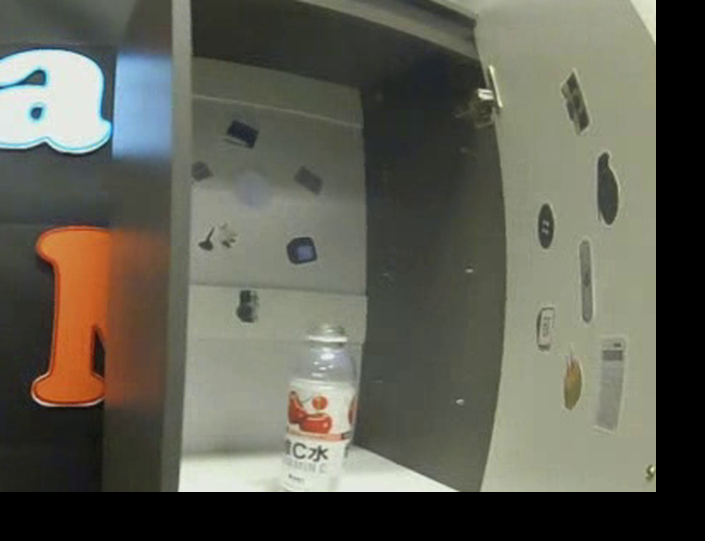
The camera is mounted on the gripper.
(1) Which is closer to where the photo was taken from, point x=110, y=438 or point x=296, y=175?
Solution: point x=110, y=438
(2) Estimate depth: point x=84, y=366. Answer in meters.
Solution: 0.722
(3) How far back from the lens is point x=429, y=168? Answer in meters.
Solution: 0.724
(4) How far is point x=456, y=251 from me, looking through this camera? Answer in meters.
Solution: 0.664
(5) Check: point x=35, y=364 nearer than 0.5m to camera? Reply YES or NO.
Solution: NO.
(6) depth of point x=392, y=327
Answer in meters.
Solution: 0.758
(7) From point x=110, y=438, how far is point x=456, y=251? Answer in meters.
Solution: 0.496
